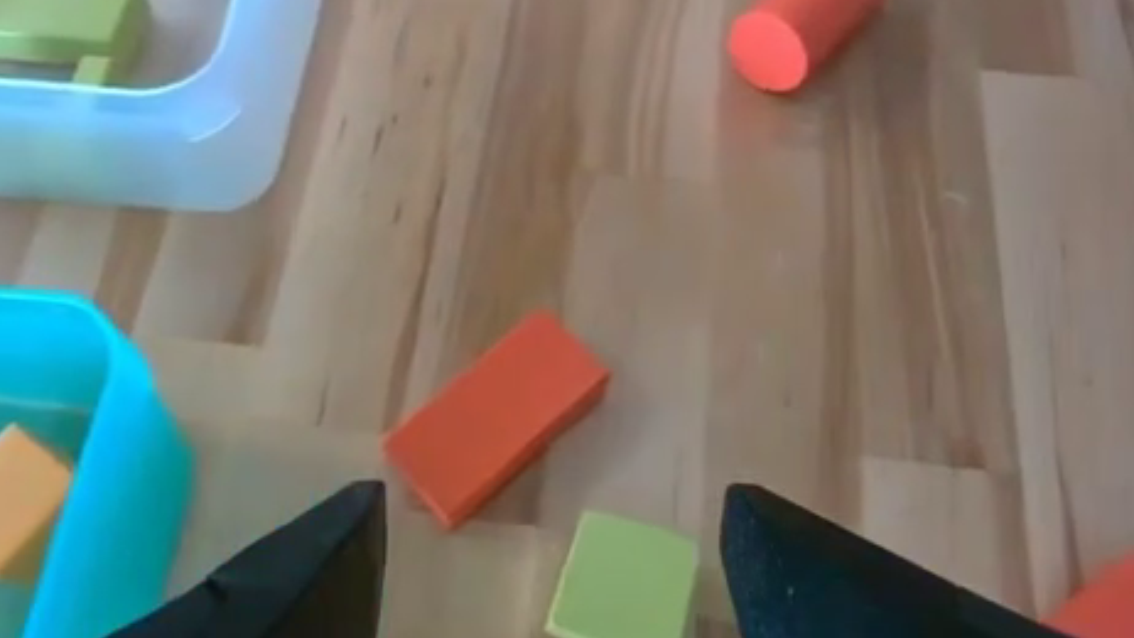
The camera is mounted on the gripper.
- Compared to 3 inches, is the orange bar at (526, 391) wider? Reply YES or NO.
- NO
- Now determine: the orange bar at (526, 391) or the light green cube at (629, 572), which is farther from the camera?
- The orange bar, by depth.
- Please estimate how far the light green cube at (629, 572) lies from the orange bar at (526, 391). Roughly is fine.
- approx 6 centimeters
